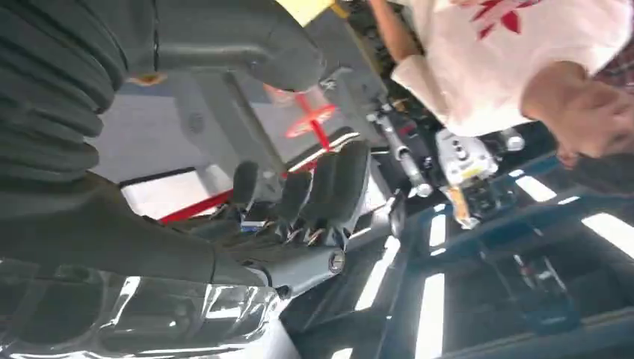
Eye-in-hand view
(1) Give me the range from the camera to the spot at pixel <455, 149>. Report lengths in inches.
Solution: Approx. 77.2 in.
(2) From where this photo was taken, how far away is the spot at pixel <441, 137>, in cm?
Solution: Approx. 199.0 cm.
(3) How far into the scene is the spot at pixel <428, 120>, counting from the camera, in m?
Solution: Approx. 2.119 m.
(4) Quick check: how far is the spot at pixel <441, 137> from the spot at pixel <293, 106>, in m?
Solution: Approx. 1.700 m.
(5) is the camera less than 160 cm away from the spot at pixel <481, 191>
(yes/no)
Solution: No.
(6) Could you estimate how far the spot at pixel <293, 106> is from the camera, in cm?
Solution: Approx. 50.0 cm.
